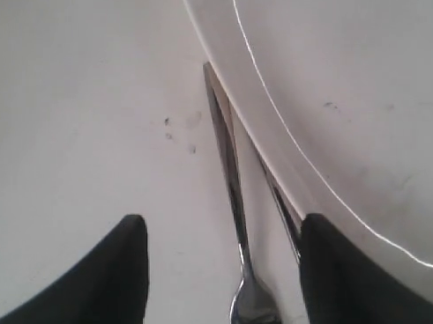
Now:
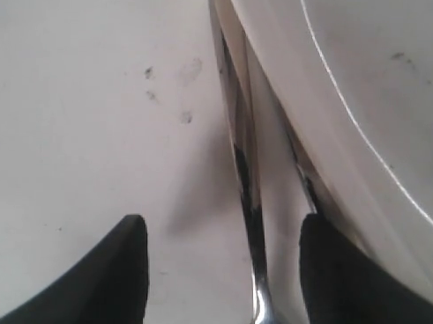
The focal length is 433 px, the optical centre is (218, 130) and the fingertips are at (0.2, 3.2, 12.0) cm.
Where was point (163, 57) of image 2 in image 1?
[176, 111]
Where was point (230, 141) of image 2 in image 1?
[221, 164]
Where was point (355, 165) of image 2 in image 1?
[303, 176]
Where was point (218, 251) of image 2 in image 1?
[215, 237]
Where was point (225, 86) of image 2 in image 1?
[216, 128]
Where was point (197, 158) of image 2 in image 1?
[200, 176]
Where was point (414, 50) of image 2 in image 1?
[339, 99]
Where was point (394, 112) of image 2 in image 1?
[327, 140]
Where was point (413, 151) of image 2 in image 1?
[340, 166]
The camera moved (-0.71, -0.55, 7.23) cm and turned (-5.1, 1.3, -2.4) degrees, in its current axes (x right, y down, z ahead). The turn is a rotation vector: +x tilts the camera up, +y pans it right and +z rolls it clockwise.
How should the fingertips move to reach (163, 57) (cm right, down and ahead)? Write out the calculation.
Same point in image 1: (176, 111)
Lens distortion: small, but the parallax is too slight for a reliable depth
Depth ≈ 13.8 cm
Right of the camera = (x − centre x) × depth ÷ focal length = (163 − 218) × 13.8 ÷ 433 = -1.8 cm
Down from the camera = (y − centre y) × depth ÷ focal length = (57 − 130) × 13.8 ÷ 433 = -2.3 cm
From the fingertips = (right, down, depth) − fingertips = (-1.8, -2.3, 13.8) − (0.2, 3.2, 12.0) = (-2.0, -5.5, 1.8) cm
Between the fingers? no
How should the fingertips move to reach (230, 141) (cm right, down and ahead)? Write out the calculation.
Same point in image 1: (221, 164)
Lens distortion: small
With the camera's turn undone = (221, 164) rotated by (5.1, -1.3, 2.4) degrees = (211, 125)
Disparity in x = 211 − 230 = -19 px
Pixels from centre = 211 − 218 = -7 px
Depth = (focal length × move right − pixels from centre × move ahead) ÷ disparity = (433 × (-0.71) − (-7) × 7.23) ÷ (-19) = (-307.43 − (-50.61)) ÷ (-19) = -256.82 ÷ (-19) = 13.5 cm
Right of the camera = (x − centre x) × depth ÷ focal length = (230 − 218) × 13.5 ÷ 433 = 0.4 cm
Down from the camera = (y − centre y) × depth ÷ focal length = (141 − 130) × 13.5 ÷ 433 = 0.3 cm
From the fingertips = (right, down, depth) − fingertips = (0.4, 0.3, 13.5) − (0.2, 3.2, 12.0) = (0.2, -2.9, 1.5) cm
Between the fingers? no
